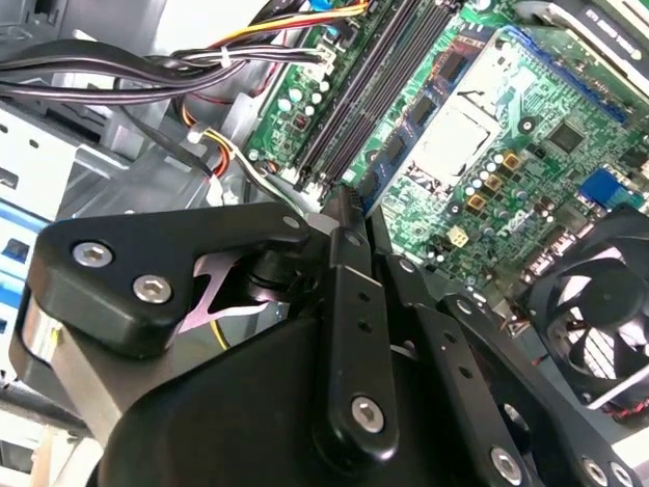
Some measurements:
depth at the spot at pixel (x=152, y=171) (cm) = 21.6
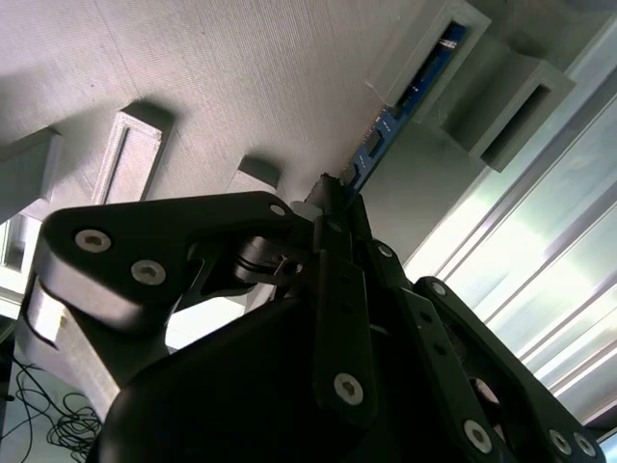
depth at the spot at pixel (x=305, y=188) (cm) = 16.4
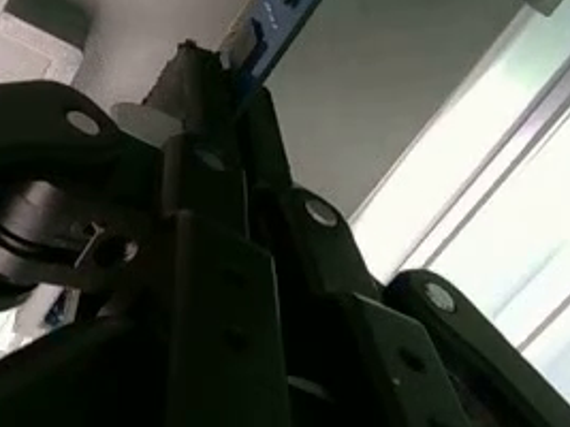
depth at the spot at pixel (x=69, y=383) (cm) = 7.9
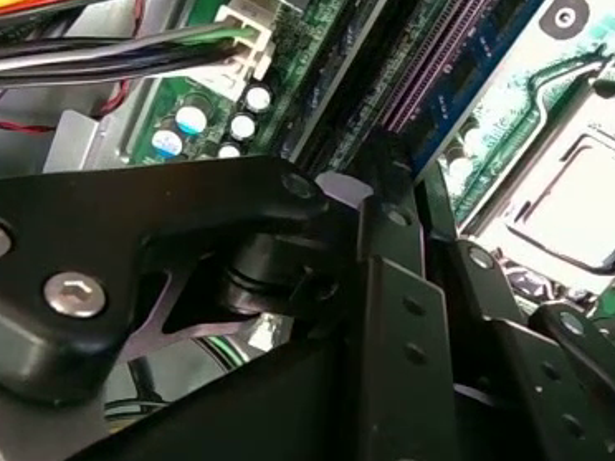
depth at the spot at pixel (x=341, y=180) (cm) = 13.6
